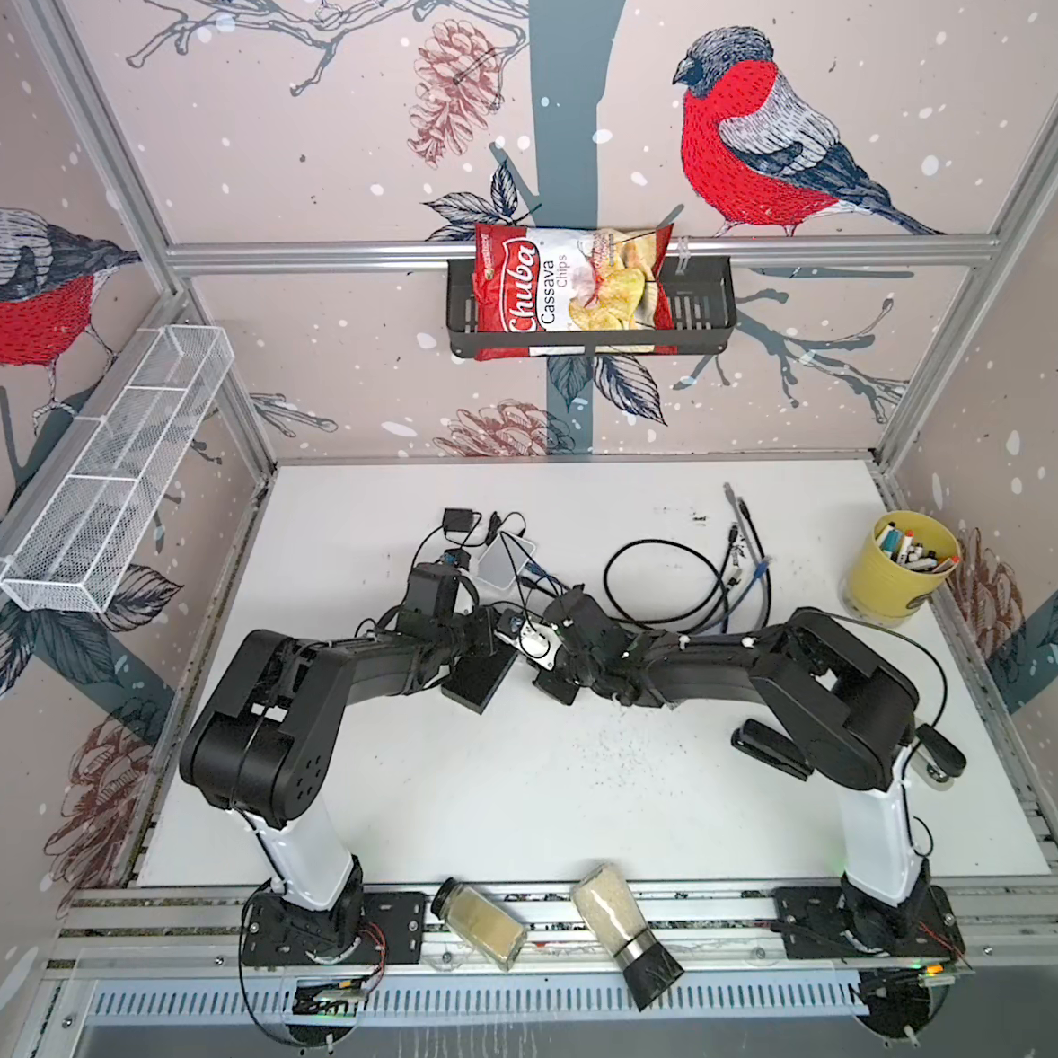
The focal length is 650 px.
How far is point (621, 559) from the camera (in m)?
1.094
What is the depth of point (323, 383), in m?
1.169
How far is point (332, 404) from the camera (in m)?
1.205
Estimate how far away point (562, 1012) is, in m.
0.695
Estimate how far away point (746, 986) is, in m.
0.708
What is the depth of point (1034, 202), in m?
0.891
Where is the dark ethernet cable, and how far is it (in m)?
(743, 502), 1.176 m
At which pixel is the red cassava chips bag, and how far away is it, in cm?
(541, 292), 91.3 cm
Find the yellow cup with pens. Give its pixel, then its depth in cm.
(905, 557), 93.9 cm
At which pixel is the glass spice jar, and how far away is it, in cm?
(494, 931), 70.8 cm
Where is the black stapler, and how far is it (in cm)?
(763, 743), 85.6 cm
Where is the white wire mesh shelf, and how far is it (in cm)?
(105, 498), 77.1 cm
